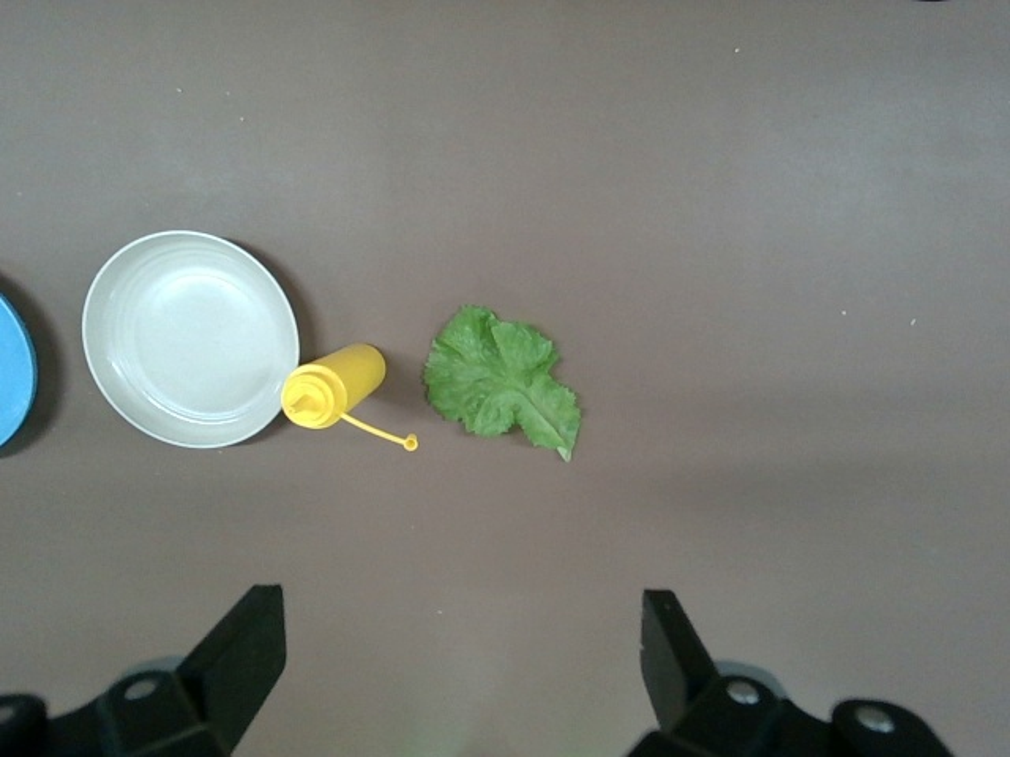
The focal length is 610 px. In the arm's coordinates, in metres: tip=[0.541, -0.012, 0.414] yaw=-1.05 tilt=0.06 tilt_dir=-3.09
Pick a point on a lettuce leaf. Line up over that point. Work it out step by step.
Lettuce leaf: pixel (490, 379)
Where the gripper would land: (504, 372)
Error right in the picture ≈ -0.013 m
Error up in the picture ≈ -0.006 m
Picture right, in the arm's axes = (cos(yaw), sin(yaw)) = (cos(-1.05), sin(-1.05)) = (0.498, -0.867)
Picture up, in the arm's axes = (-sin(yaw), cos(yaw)) = (0.867, 0.498)
Move = error right × picture right + error up × picture up = -0.013 × (0.498, -0.867) + (-0.006) × (0.867, 0.498) = (-0.012, 0.008) m
Goal = tip + move = (0.541, -0.012) + (-0.012, 0.008) = (0.529, -0.004) m
Distance to move = √((-0.012)² + 0.008²) = 0.014 m
Lined up before the move (within 0.02 m)? 0.014 < 0.02, so yes
